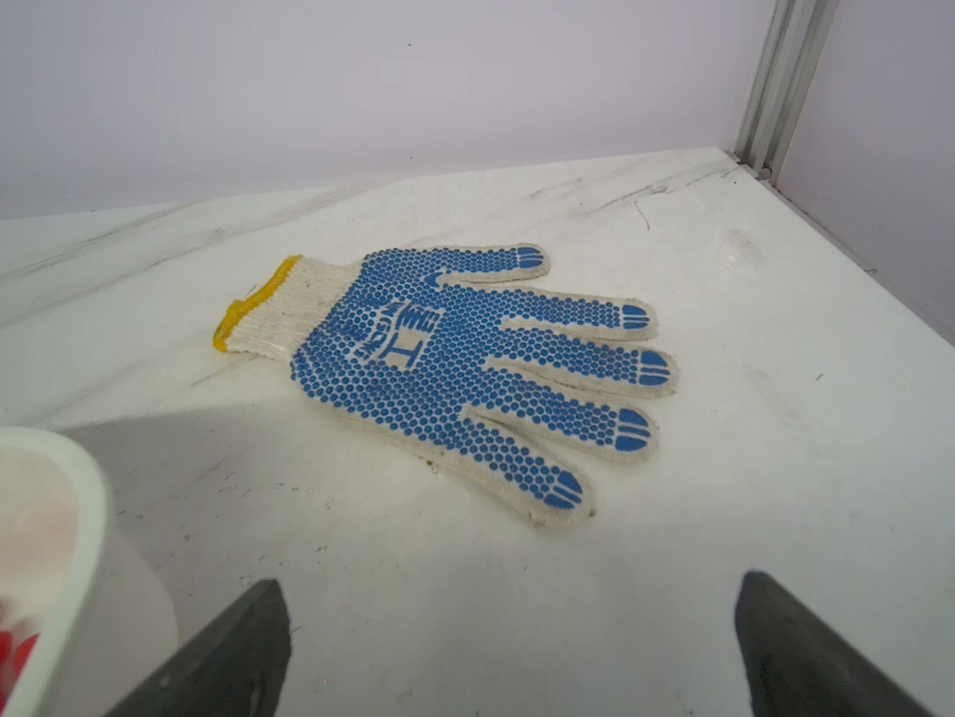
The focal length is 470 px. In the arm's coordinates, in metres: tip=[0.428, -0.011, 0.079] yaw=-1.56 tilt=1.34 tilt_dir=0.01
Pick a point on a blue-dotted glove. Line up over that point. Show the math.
Blue-dotted glove: at (460, 367)
Where the gripper would land: (510, 698)
Offset right in the image ≈ -0.024 m
Offset up in the image ≈ 0.121 m
Image right, in the arm's axes = (cos(yaw), sin(yaw)) = (cos(-1.56), sin(-1.56)) = (0.011, -1.000)
Image up, in the arm's axes = (-sin(yaw), cos(yaw)) = (1.000, 0.011)
Move = offset right × image right + offset up × image up = -0.024 × (0.011, -1.000) + 0.121 × (1.000, 0.011) = (0.121, 0.025) m
Target = tip + move = (0.428, -0.011) + (0.121, 0.025) = (0.549, 0.014) m
Distance to move = √(0.121² + 0.025²) = 0.124 m
Already lined up (within 0.02 m)? 0.124 ≥ 0.02, so no
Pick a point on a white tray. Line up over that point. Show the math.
White tray: at (85, 491)
Where the gripper would land: (510, 698)
Offset right in the image ≈ -0.100 m
Offset up in the image ≈ 0.021 m
Image right, in the arm's axes = (cos(yaw), sin(yaw)) = (cos(-1.56), sin(-1.56)) = (0.011, -1.000)
Image up, in the arm's axes = (-sin(yaw), cos(yaw)) = (1.000, 0.011)
Move = offset right × image right + offset up × image up = -0.100 × (0.011, -1.000) + 0.021 × (1.000, 0.011) = (0.020, 0.100) m
Target = tip + move = (0.428, -0.011) + (0.020, 0.100) = (0.448, 0.089) m
Distance to move = √(0.020² + 0.100²) = 0.102 m
Already lined up (within 0.02 m)? 0.102 ≥ 0.02, so no
